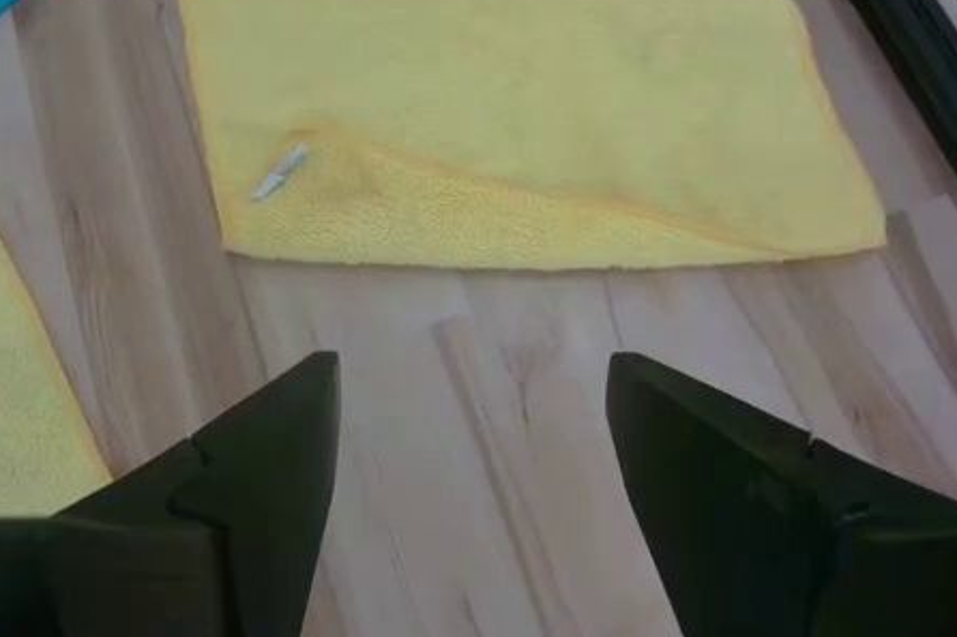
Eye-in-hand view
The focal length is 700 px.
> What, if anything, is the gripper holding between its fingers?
The gripper is not holding anything.
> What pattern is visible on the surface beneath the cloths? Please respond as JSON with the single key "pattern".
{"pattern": "wood grain"}
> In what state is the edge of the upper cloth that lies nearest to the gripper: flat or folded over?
Partly folded over
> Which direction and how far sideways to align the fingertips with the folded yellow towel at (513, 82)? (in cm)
right by 4.1 centimetres
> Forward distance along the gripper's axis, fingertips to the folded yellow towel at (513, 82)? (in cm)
25.2 centimetres
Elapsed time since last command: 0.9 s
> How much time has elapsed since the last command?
0.9 s
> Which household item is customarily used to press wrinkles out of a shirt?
A clothes iron
